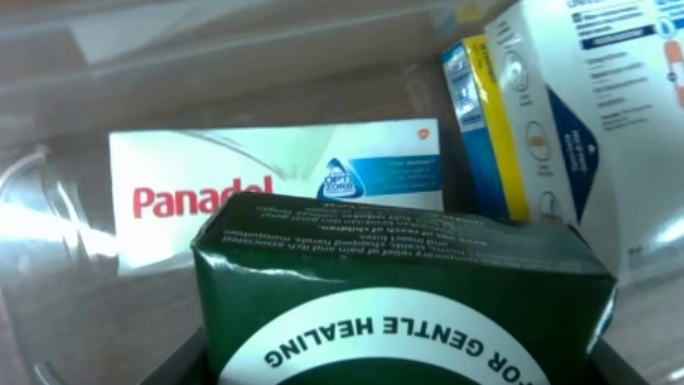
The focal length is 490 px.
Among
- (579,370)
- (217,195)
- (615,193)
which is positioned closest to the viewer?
(579,370)

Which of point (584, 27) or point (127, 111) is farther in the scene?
point (127, 111)

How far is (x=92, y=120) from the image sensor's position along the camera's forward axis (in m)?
0.201

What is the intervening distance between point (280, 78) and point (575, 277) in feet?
0.553

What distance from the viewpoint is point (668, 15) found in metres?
0.145

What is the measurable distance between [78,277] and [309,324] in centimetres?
16.5

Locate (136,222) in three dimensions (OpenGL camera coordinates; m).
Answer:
(-0.069, -0.010, -0.174)

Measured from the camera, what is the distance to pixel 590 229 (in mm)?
150

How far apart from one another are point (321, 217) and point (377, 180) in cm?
10.4

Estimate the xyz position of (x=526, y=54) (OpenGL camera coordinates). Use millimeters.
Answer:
(61, 46, -154)

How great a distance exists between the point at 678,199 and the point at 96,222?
0.214m

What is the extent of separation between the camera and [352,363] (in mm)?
71

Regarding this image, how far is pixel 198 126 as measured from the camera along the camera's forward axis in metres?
0.207

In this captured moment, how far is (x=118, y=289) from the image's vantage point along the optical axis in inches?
8.08

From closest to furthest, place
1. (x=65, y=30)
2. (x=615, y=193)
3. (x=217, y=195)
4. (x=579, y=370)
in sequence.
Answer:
(x=579, y=370), (x=615, y=193), (x=217, y=195), (x=65, y=30)

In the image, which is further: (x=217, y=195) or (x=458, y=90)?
(x=458, y=90)

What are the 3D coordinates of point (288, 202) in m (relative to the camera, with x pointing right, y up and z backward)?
(-0.009, -0.002, -0.086)

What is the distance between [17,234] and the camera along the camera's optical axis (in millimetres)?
199

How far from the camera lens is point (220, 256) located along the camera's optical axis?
0.070m

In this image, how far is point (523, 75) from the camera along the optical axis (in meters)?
0.160

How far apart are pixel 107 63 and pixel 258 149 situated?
77mm

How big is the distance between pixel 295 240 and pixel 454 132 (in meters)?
0.164

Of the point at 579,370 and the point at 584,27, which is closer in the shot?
the point at 579,370
